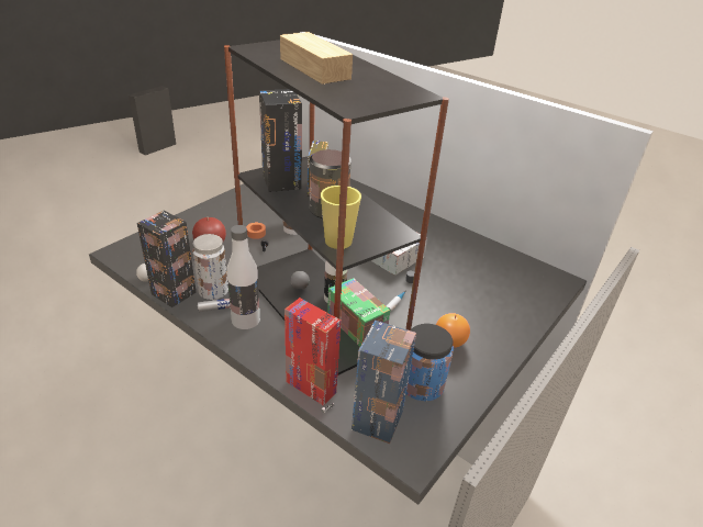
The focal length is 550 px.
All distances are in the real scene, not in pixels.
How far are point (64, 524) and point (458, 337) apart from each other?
1.422 m

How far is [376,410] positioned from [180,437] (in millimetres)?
1313

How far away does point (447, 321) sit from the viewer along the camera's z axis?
3.688 feet

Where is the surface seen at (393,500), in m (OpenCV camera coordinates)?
(0.141, 0.787, 1.845)

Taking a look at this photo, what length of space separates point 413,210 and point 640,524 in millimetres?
1295

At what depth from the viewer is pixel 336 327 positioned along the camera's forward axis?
3.044 feet

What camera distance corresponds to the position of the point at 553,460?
78.83 inches

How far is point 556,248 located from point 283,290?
682 mm

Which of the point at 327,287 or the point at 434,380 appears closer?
the point at 434,380

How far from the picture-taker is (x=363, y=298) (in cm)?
113.6

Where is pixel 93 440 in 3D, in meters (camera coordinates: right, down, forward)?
(-0.911, 0.627, 1.961)

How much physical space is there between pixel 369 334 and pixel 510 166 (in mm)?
694

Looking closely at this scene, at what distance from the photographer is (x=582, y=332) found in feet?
3.398

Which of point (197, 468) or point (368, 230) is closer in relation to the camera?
point (368, 230)

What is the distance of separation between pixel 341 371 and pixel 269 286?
0.302 meters

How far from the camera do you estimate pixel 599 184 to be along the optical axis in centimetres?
124.4

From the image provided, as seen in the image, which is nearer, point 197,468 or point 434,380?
point 434,380

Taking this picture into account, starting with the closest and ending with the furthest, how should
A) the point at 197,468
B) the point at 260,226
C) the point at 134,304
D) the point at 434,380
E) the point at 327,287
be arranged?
1. the point at 434,380
2. the point at 327,287
3. the point at 260,226
4. the point at 197,468
5. the point at 134,304

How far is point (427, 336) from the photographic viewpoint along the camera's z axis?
39.17 inches

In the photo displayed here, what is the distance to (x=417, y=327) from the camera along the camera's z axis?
1012mm

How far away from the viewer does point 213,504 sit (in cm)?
179.8

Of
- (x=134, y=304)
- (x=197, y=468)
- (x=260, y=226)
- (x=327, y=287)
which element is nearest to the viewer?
(x=327, y=287)

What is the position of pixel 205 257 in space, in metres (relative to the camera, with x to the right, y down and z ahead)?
(-0.303, -0.013, 1.156)
